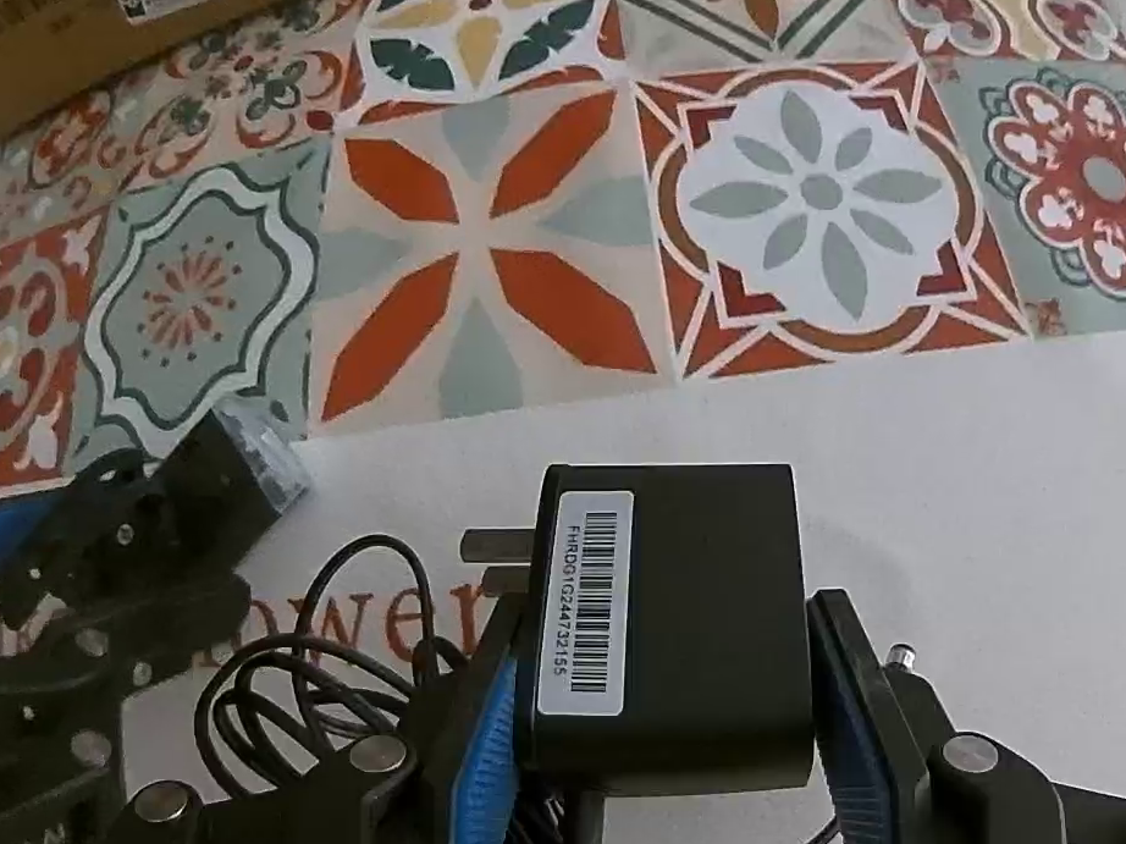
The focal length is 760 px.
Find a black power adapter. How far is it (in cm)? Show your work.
Location: (663, 649)
Edges: (524, 630), (806, 630)
Span in the image = 806 - 524 = 282 px
True span ~ 4.0 cm
Distance from the camera = focal length * true span / span in the image = 760 * 4.0 / 282 = 10.8 cm
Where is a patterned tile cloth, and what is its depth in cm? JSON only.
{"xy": [724, 93], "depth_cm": 20.4}
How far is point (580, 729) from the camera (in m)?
0.10
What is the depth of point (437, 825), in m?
0.07
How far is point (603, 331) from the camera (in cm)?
17.9
